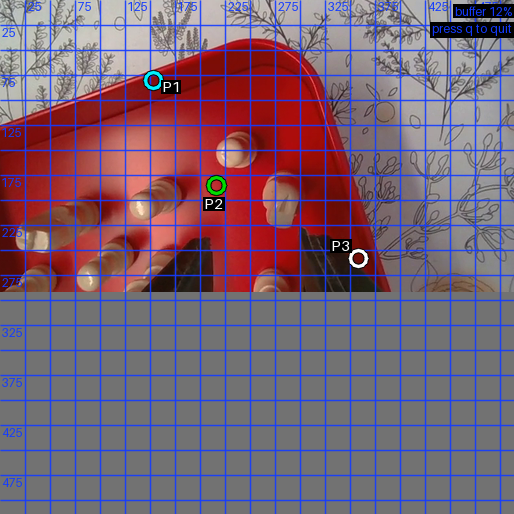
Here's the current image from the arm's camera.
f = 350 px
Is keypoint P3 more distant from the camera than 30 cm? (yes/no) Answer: No.
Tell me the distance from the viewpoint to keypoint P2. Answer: ~15.8 cm.
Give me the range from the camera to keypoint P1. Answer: ~11.6 cm.
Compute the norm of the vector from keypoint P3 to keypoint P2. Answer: ~7.0 cm.
